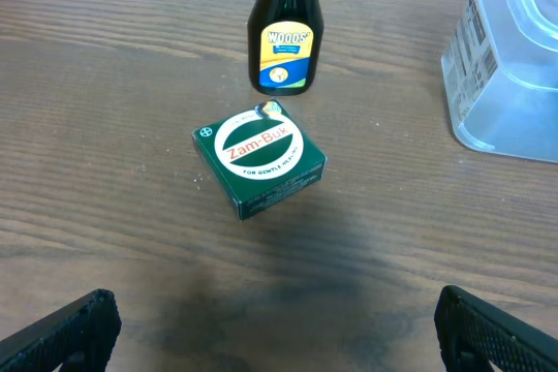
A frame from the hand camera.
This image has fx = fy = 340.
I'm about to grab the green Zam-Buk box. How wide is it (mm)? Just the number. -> 63
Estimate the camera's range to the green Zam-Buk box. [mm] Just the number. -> 209
